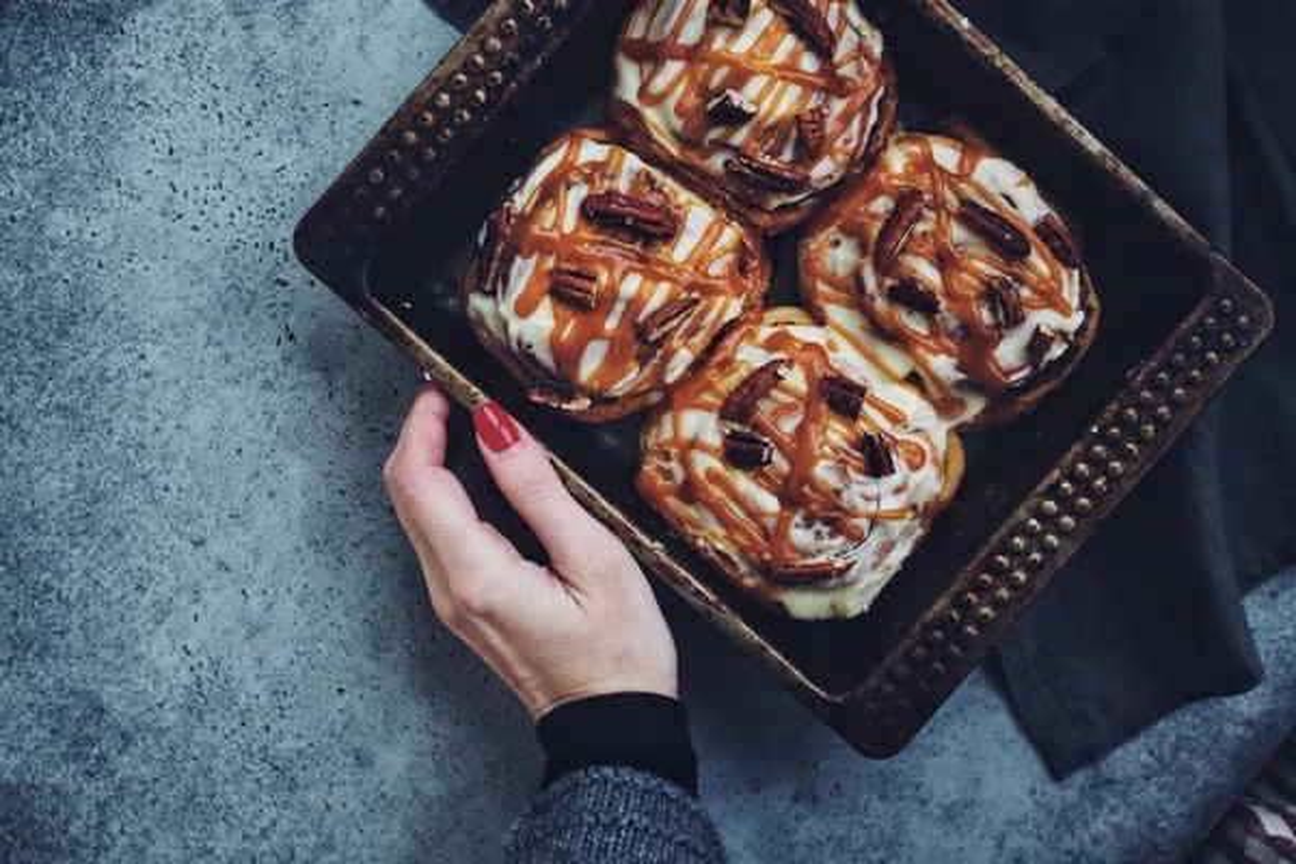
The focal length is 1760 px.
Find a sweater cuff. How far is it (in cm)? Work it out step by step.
Location: (621, 737)
Endpoints: (536, 733), (692, 741)
Size in pixels = sqrt((692 - 536)**2 + (741 - 733)**2) = 156 px
Real size ~ 5.0 cm
Depth = focal length * real size / size in pixels = 1760 * 5.0 / 156 = 56.4 cm
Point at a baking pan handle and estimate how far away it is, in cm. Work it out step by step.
Location: (1057, 513)
Endpoints: (854, 746), (1256, 288)
Size in pixels = sqrt((1256 - 854)**2 + (746 - 288)**2) = 609 px
Real size ~ 19.7 cm
Depth = focal length * real size / size in pixels = 1760 * 19.7 / 609 = 56.9 cm
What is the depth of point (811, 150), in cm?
56.6
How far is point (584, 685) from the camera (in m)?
0.565
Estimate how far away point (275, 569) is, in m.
0.634
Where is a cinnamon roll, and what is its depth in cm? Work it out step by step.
Location: (798, 465)
Endpoints: (677, 392), (919, 538)
Size in pixels = sqrt((919 - 677)**2 + (538 - 392)**2) = 283 px
Real size ~ 9.2 cm
Depth = focal length * real size / size in pixels = 1760 * 9.2 / 283 = 57.2 cm
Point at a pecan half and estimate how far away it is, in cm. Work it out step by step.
Location: (631, 214)
Endpoints: (582, 204), (679, 227)
Size in pixels = sqrt((679 - 582)**2 + (227 - 204)**2) = 100 px
Real size ~ 3.2 cm
Depth = focal length * real size / size in pixels = 1760 * 3.2 / 100 = 56.3 cm
